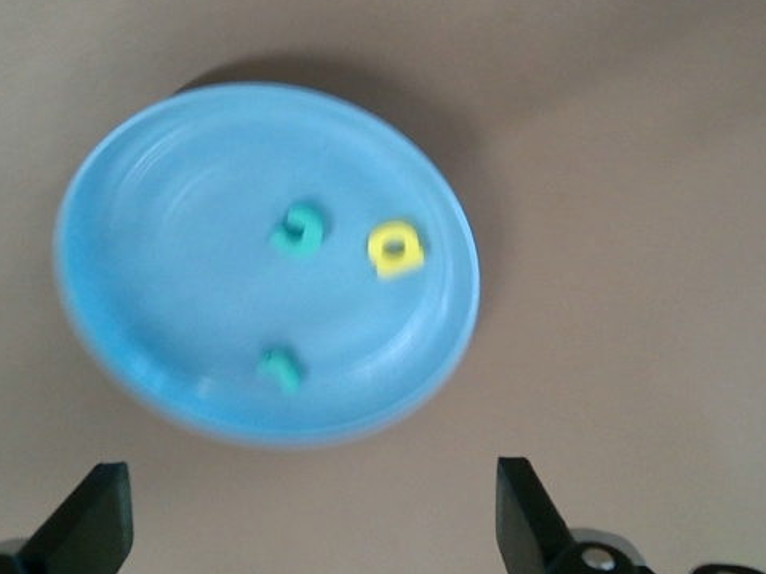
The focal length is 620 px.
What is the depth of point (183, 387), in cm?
33.9
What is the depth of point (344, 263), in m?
0.307
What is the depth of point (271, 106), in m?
0.262
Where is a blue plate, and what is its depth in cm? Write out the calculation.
Position in the image: (267, 269)
Edge pixels: (56, 264), (477, 264)
Size in pixels = 477 − 56 = 421 px
Actual size ≈ 19.7 cm
Distance from the camera = focal length × actual size ÷ size in pixels = 620 × 19.7 ÷ 421 = 29.0 cm
